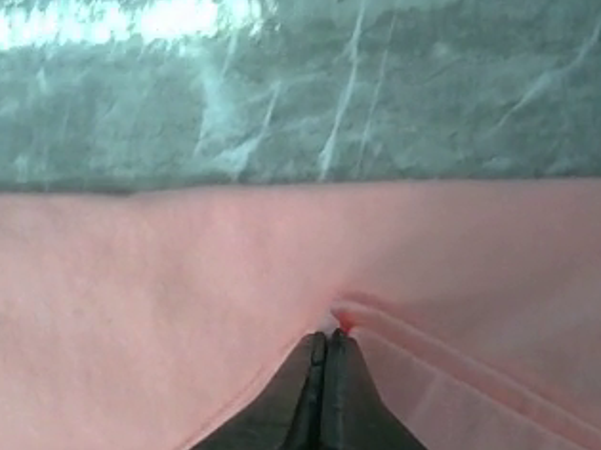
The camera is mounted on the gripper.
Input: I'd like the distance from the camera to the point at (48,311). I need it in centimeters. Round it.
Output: ~16 cm
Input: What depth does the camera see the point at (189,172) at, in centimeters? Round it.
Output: ~16 cm
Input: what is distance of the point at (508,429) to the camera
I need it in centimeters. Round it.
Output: ~16 cm
